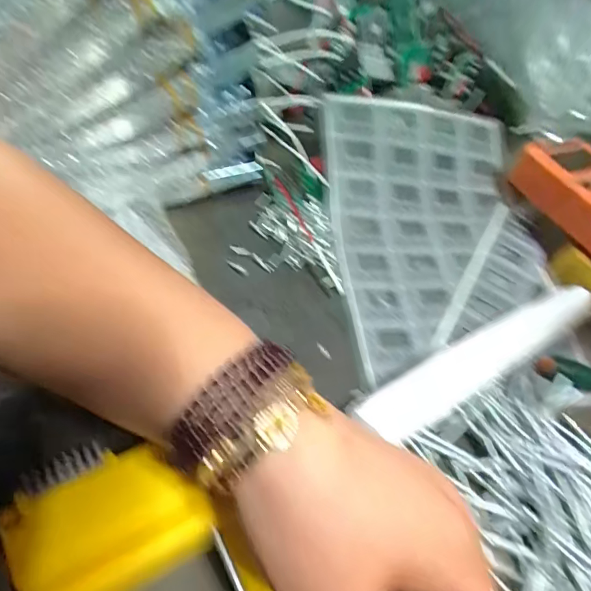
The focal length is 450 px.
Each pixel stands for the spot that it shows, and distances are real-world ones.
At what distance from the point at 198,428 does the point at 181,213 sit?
23.8 cm

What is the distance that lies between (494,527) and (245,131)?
0.287 m

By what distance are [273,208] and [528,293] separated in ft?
0.687

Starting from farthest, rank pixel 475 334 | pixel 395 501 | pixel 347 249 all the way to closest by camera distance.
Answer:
pixel 347 249 > pixel 475 334 > pixel 395 501

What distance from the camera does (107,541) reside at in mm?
169

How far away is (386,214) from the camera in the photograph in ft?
1.179

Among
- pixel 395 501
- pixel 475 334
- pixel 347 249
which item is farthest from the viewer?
pixel 347 249

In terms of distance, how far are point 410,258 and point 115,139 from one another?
223 mm

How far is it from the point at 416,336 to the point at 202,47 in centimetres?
22.7

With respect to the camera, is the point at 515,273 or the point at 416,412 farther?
the point at 515,273

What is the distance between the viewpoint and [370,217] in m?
0.354

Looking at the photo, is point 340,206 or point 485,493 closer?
point 485,493

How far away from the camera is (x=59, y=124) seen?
259 mm

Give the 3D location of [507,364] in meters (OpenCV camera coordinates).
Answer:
(0.132, 0.043, 0.277)

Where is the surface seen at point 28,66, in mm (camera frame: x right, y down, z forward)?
(-142, -122, 238)

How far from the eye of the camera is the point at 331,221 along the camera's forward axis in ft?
1.134

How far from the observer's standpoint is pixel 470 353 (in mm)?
265

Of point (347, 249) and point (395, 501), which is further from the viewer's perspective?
point (347, 249)

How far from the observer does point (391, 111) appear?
0.370 meters

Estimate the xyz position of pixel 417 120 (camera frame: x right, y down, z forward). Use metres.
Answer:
(0.105, -0.150, 0.384)

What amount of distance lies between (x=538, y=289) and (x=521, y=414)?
0.114 metres

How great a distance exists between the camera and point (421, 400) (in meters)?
0.246

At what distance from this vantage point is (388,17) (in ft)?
1.555
